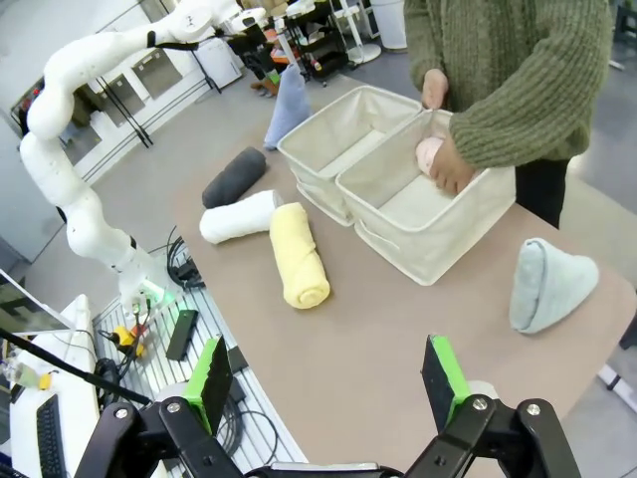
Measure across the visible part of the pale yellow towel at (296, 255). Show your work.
Physical size: about 7.6 cm
Edge pixels: (276, 263), (314, 250)
Size in pixels = sqrt((314 - 276)^2 + (263 - 250)^2) = 40 px
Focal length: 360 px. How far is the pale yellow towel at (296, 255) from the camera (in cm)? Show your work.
Depth = focal length * physical size / size in pixels = 360 * 7.6 / 40 = 68.4 cm
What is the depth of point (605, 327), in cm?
44.3
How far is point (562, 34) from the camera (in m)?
0.364
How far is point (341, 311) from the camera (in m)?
0.652
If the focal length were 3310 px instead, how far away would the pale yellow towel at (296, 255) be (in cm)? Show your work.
Depth = focal length * physical size / size in pixels = 3310 * 7.6 / 40 = 628.9 cm
